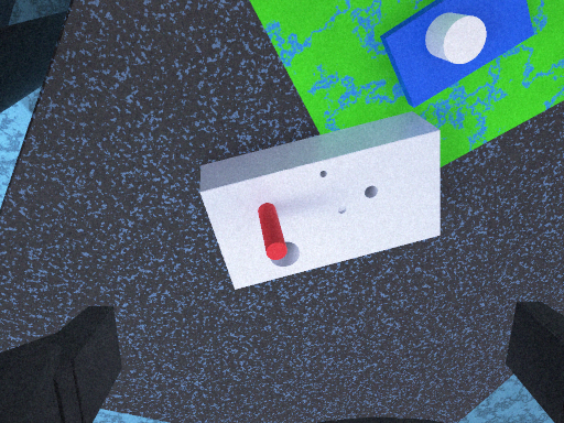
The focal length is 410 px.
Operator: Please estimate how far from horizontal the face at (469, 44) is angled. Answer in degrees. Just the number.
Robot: 0
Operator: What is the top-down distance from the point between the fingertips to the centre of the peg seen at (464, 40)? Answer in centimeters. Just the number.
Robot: 15
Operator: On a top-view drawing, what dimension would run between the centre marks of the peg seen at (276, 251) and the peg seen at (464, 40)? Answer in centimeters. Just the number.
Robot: 17
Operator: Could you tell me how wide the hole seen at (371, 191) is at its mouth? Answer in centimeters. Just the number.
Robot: 1
